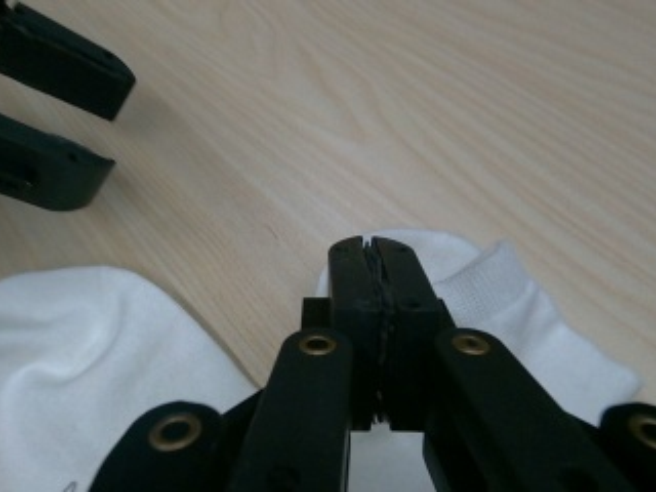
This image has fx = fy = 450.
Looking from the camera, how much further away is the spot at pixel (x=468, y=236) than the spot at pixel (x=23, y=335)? Around 1.4 inches.
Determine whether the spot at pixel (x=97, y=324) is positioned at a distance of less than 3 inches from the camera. No.
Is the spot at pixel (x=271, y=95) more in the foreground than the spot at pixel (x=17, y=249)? No.
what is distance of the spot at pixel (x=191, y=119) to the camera Around 7.9 inches.
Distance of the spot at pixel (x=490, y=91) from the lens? Around 8.4 inches.
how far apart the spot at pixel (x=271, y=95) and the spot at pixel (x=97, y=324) Around 4.9 inches.
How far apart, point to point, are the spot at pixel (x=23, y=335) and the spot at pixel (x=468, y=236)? Around 6.2 inches.
